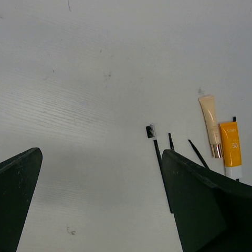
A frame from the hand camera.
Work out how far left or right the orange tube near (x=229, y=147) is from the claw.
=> 0.246 meters right, roughly.
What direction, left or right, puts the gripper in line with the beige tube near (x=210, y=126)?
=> Right, judging by the image.
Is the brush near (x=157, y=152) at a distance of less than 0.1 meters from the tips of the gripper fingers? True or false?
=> false
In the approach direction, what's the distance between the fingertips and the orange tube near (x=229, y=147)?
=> It's 0.151 meters.
